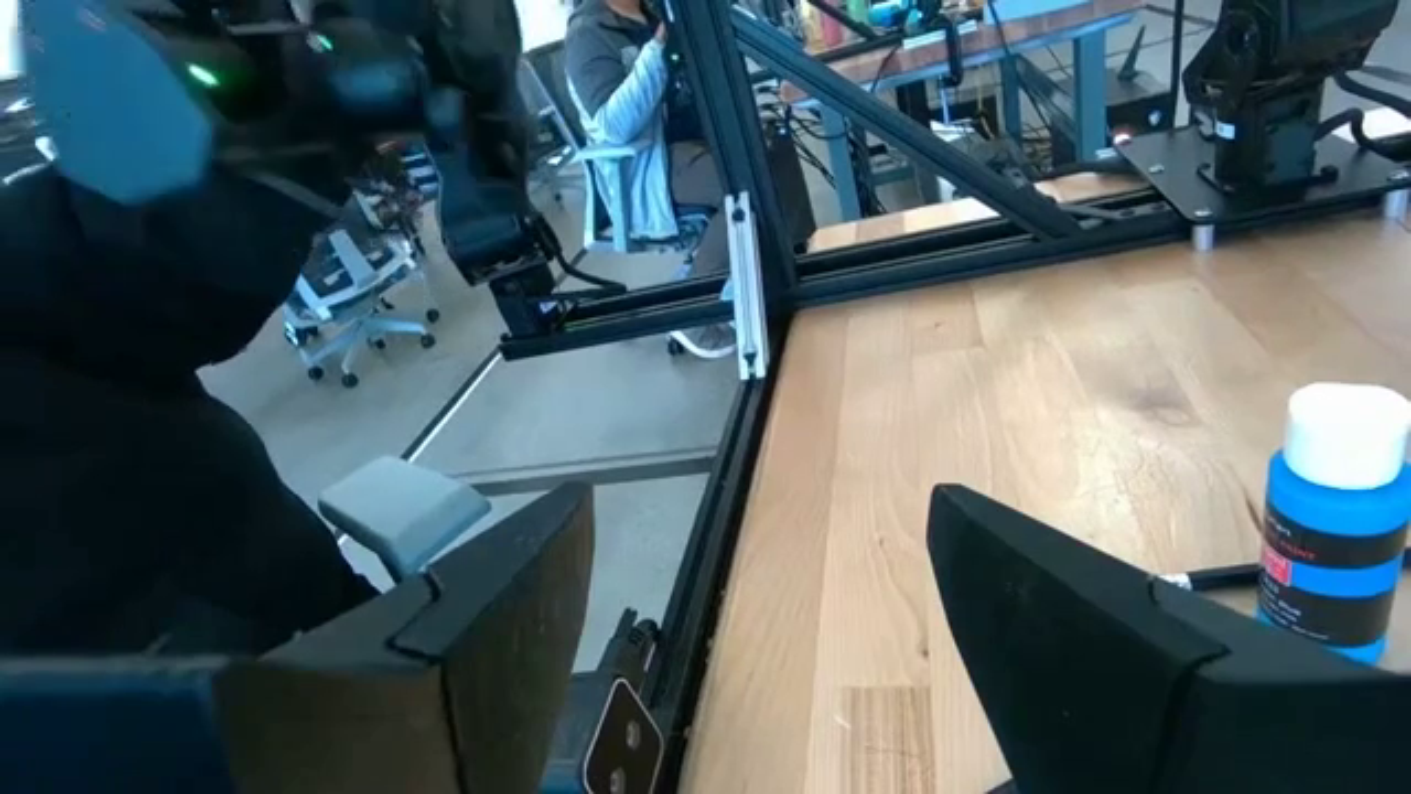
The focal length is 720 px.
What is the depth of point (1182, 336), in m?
0.42
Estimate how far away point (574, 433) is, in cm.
230.9
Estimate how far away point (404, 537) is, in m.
0.48
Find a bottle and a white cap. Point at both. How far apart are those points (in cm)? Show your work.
Bottle: pixel (1339, 477), depth ~ 20.8 cm
White cap: pixel (1350, 420), depth ~ 20.2 cm
Gap in the image plane ~ 1.7 cm
Depth gap = 20.8 - 20.2 = 0.6 cm
Total distance = sqrt(gap in the image plane**2 + depth gap**2) = sqrt(1.7**2 + 0.6**2) = 1.8 cm
